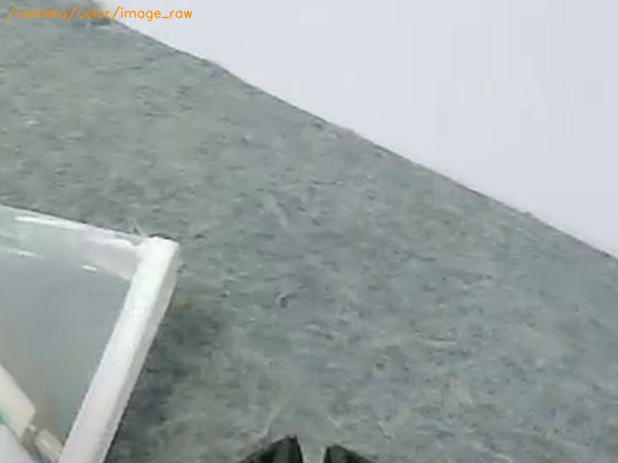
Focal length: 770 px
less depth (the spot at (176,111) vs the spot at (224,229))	The spot at (224,229).
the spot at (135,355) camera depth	27.3 cm.
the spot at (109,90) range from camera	44.4 cm.
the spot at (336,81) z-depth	46.1 cm.
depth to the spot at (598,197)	40.6 cm.
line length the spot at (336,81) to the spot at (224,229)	14.1 cm.
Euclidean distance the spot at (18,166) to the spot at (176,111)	9.7 cm.
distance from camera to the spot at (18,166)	37.6 cm.
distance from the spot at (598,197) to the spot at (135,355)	25.9 cm.
